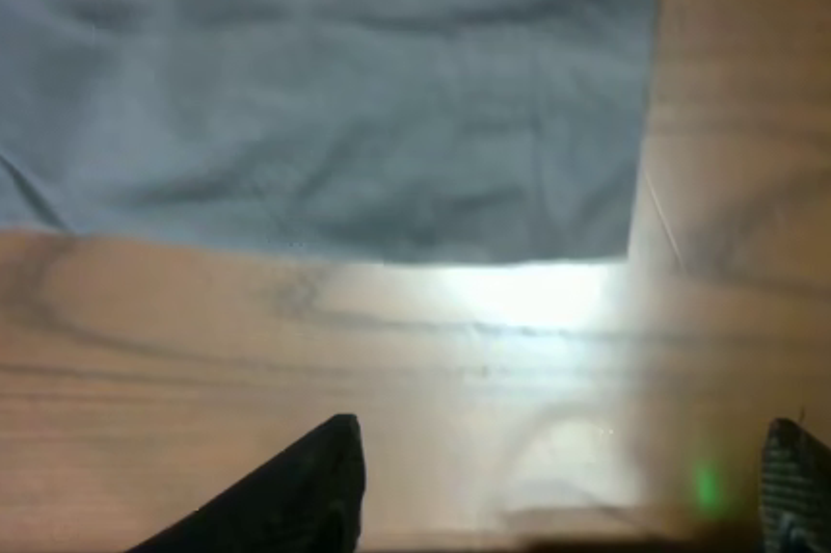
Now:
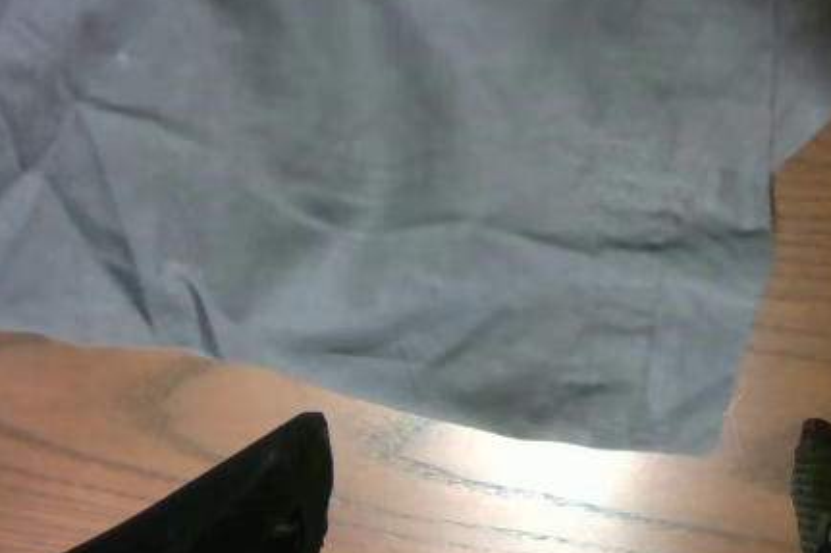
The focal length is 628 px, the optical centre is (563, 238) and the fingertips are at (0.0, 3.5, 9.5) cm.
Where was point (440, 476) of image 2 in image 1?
[364, 323]
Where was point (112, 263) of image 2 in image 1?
out of view
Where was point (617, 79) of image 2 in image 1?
out of view
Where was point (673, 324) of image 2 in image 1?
[558, 110]
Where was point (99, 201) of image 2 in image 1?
out of view
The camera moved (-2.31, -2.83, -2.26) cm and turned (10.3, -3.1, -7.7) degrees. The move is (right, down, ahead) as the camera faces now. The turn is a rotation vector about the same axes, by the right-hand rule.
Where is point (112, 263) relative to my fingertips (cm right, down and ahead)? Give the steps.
Match in image 1: out of view, so can't triangulate
Depth ≈ 21.6 cm
Right of the camera ≈ -15.7 cm
Down from the camera ≈ 0.9 cm
Offset = (right, down, depth) − fingertips = (-15.7, 0.9, 21.6) − (0.0, 3.5, 9.5) = (-15.7, -2.6, 12.1) cm
Would the fingertips close on that exact spot? no
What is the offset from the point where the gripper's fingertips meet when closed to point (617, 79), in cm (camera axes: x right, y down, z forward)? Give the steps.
Match in image 1: out of view, so can't triangulate
Depth ≈ 17.4 cm
Right of the camera = (x − centre x) × depth ÷ focal length = (617 − 563) × 17.4 ÷ 628 = 1.5 cm
Down from the camera = (y − centre y) × depth ÷ focal length = (79 − 238) × 17.4 ÷ 628 = -4.4 cm
Offset = (right, down, depth) − fingertips = (1.5, -4.4, 17.4) − (0.0, 3.5, 9.5) = (1.5, -7.9, 7.9) cm
Would the fingertips close on that exact spot? no
